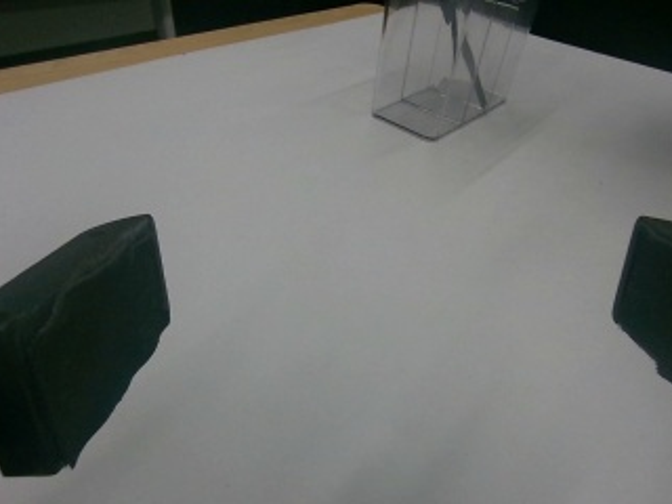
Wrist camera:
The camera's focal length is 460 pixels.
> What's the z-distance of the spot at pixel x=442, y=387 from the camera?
About 17.3 centimeters
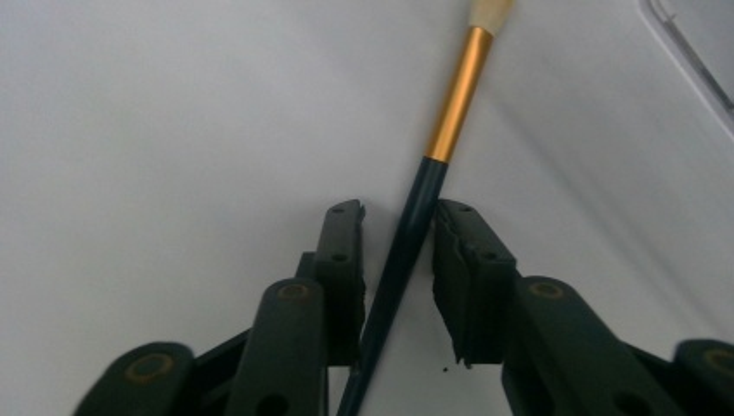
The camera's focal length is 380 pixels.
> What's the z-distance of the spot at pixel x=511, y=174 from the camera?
About 10.7 centimeters
